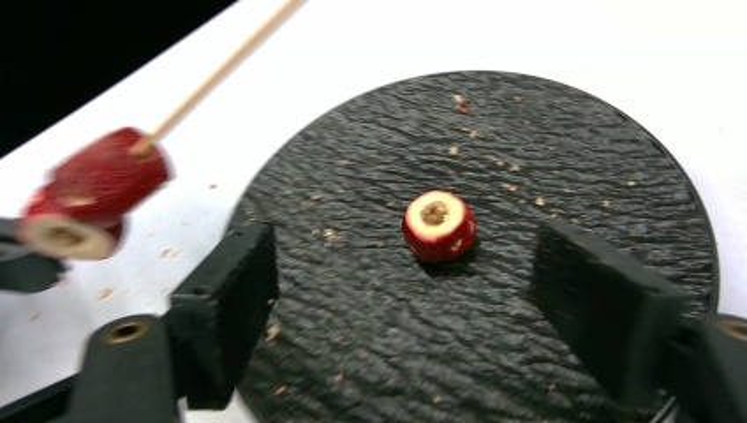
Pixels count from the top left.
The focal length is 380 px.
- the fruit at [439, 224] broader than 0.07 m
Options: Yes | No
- No
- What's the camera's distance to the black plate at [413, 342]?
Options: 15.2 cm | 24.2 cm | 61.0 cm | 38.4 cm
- 15.2 cm
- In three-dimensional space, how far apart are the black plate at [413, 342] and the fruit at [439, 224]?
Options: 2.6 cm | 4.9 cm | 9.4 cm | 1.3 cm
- 4.9 cm
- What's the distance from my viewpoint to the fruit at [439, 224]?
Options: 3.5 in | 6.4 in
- 6.4 in
